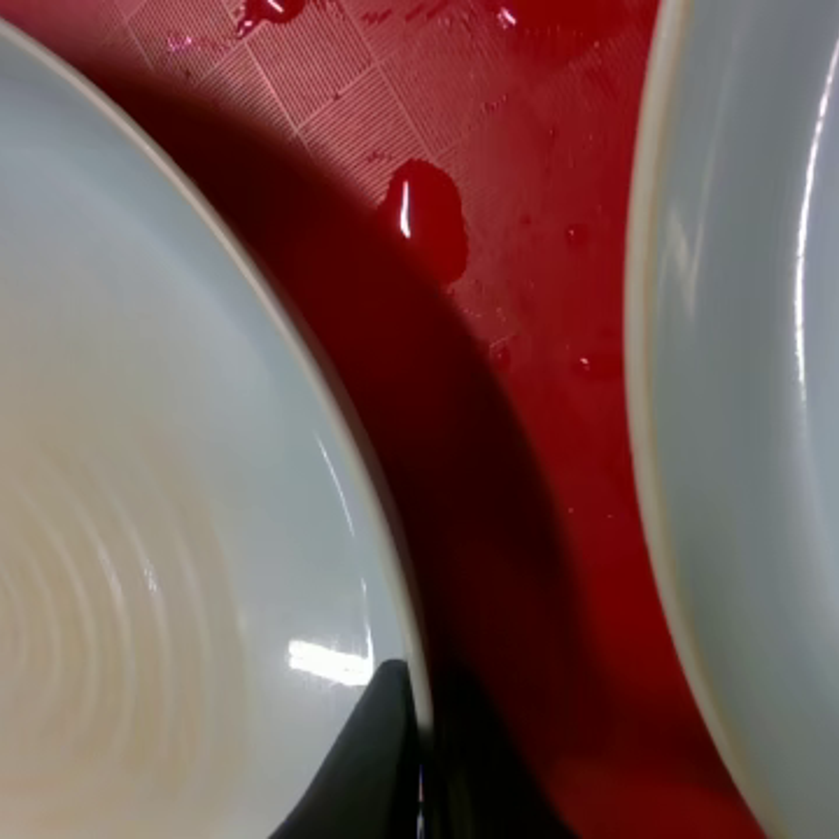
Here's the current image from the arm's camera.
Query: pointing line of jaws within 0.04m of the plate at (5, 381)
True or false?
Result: false
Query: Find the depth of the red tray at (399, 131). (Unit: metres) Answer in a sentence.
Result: The camera is separated from the red tray at (399, 131) by 0.087m.
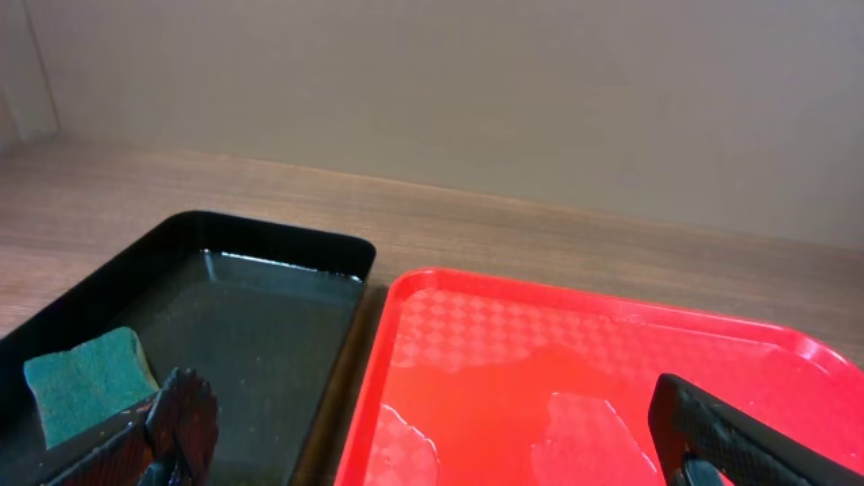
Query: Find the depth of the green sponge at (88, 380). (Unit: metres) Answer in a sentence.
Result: The camera is separated from the green sponge at (88, 380) by 0.246m.
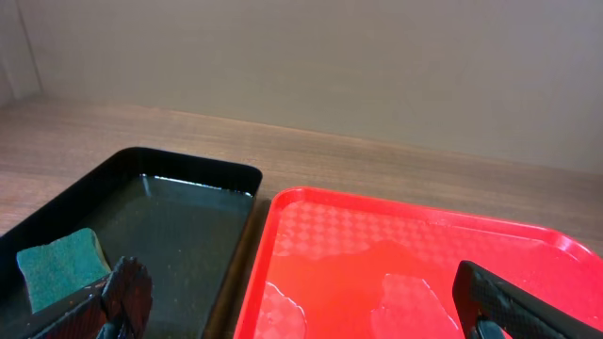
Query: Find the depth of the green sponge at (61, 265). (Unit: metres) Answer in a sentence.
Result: The camera is separated from the green sponge at (61, 265) by 0.246m.
